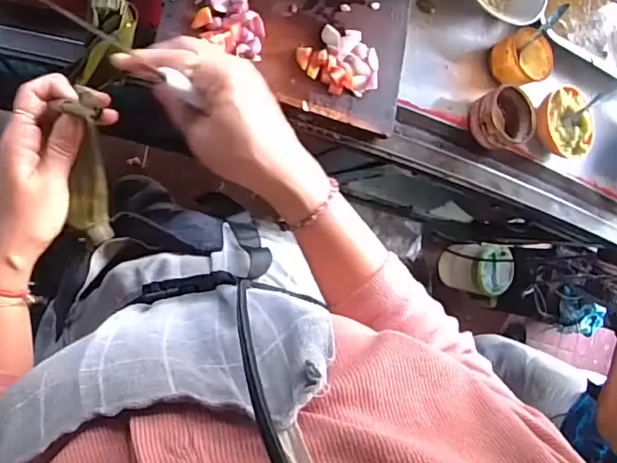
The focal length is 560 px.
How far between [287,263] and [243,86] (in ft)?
0.634

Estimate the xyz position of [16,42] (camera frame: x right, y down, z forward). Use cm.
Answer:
(-29.2, -20.1, 49.9)

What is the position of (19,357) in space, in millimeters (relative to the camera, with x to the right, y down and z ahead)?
(-206, 96, 363)

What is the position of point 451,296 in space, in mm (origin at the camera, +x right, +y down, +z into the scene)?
(433, 183, 1607)

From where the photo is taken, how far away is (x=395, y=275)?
387mm

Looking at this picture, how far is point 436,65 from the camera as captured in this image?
649mm

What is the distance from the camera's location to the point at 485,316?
5.547ft

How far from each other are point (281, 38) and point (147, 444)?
0.441m

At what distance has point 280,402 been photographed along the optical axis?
0.232 m

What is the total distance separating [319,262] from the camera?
38.4 centimetres

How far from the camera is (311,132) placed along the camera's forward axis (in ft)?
1.948

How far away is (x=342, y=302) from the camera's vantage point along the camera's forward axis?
38.7 cm

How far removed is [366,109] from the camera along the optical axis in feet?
1.877

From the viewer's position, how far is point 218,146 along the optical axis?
35.8cm

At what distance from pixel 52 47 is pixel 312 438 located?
48.4 cm
